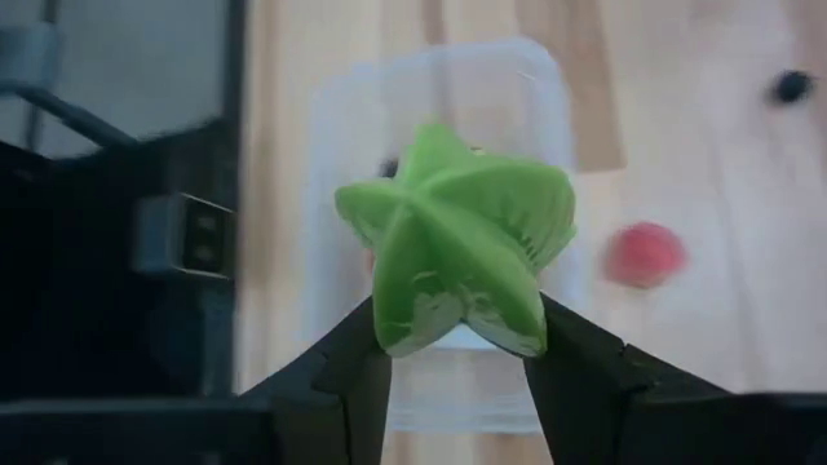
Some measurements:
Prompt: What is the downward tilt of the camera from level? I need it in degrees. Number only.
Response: 72

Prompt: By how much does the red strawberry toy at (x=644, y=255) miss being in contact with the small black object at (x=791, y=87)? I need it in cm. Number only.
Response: 9

